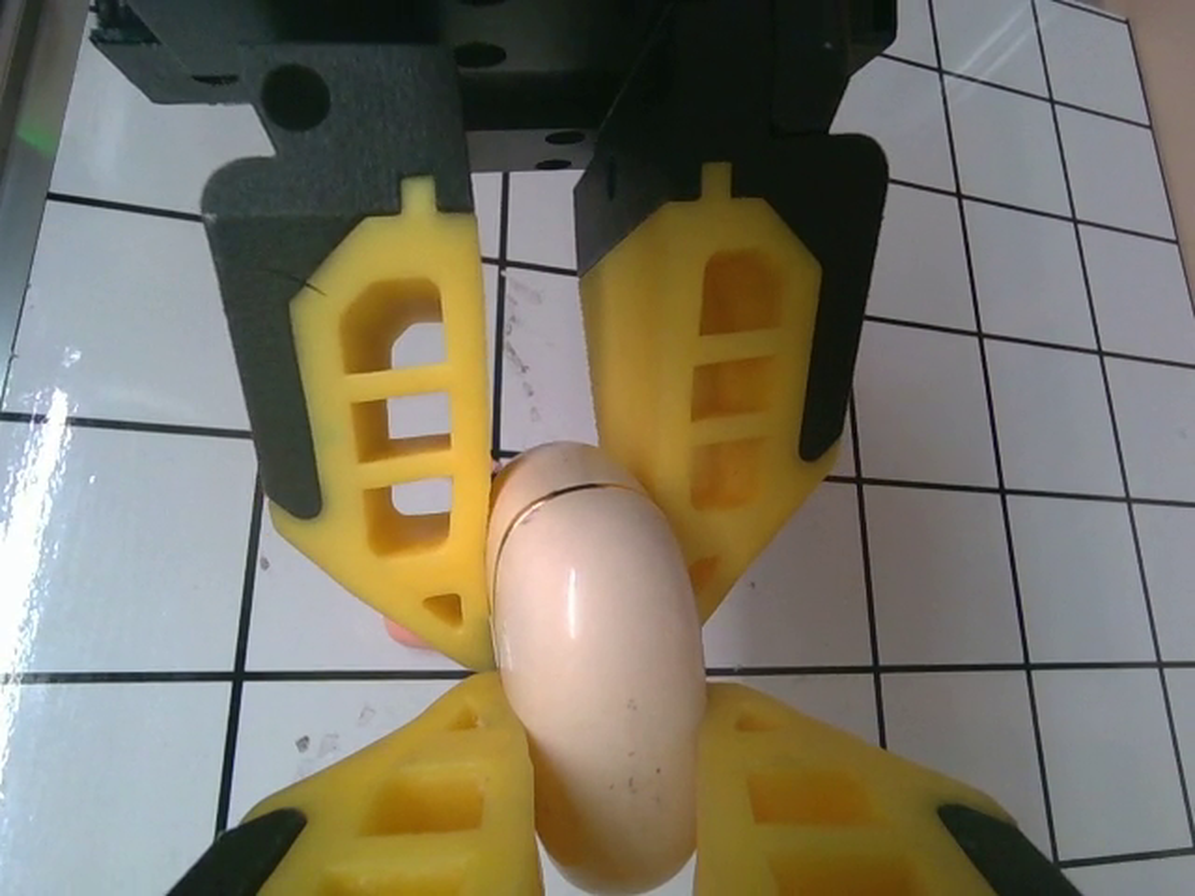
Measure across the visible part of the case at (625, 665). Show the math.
Actual size ≈ 2.2 cm
Opposite edges: (500, 676), (703, 659)
Size in pixels = √((703 − 500)² + (676 − 659)²) = 204 px
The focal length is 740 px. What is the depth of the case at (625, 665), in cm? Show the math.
Distance = focal length × actual size / size in pixels = 740 × 2.2 / 204 = 8.0 cm
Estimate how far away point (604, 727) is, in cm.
7.5
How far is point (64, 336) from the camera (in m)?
0.304
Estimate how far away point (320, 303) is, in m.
0.075
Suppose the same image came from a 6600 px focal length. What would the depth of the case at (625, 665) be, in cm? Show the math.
Distance = focal length × actual size / size in pixels = 6600 × 2.2 / 204 = 71.2 cm
